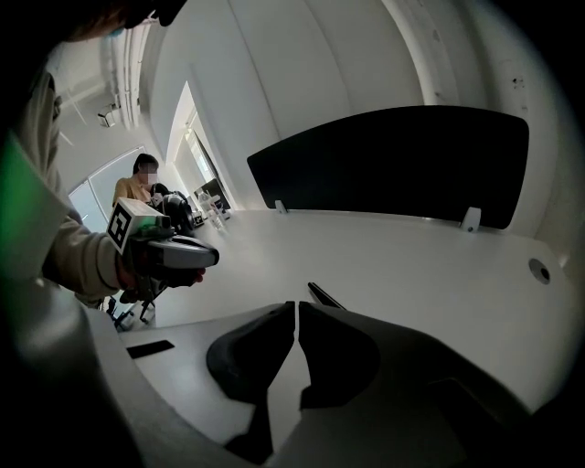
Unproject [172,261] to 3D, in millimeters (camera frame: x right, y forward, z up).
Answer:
(-175, 160, -40)

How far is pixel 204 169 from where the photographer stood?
1437 millimetres

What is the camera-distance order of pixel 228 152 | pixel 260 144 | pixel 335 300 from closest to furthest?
1. pixel 335 300
2. pixel 260 144
3. pixel 228 152

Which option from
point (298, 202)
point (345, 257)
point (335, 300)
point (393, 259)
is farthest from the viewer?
point (298, 202)

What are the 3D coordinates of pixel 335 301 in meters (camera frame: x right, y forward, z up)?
(0.069, 0.207, -0.108)

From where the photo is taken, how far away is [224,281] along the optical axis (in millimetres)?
339

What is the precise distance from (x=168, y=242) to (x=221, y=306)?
0.181 m

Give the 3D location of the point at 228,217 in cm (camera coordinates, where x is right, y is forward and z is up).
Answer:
(-42.9, 85.2, 11.4)

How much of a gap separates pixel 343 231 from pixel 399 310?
9.10 inches

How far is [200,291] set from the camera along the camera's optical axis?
0.332 metres

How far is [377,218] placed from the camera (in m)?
0.350

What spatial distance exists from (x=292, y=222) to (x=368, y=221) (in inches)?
9.88

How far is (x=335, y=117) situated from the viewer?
0.353 metres

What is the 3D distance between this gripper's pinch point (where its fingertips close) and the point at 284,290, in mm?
166

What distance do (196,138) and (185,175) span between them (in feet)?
3.902

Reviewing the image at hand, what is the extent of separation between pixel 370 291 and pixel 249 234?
450 millimetres

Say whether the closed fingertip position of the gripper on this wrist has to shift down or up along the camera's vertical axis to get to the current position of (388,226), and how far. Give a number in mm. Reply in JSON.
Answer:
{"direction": "up", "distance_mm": 74}

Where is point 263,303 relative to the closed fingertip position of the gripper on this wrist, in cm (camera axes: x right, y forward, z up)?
(-5.1, 14.3, -8.0)

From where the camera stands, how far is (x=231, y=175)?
838mm

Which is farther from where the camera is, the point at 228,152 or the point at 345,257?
the point at 228,152

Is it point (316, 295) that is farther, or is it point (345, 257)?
point (345, 257)

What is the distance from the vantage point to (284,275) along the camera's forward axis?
0.296 metres

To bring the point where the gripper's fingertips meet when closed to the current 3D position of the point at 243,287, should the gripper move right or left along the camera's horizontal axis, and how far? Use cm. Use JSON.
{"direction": "left", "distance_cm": 11.0}

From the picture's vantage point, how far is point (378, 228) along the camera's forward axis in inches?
12.45

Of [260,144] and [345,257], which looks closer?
[345,257]

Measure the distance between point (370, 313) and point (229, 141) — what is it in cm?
95.3

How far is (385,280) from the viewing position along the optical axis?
206 mm
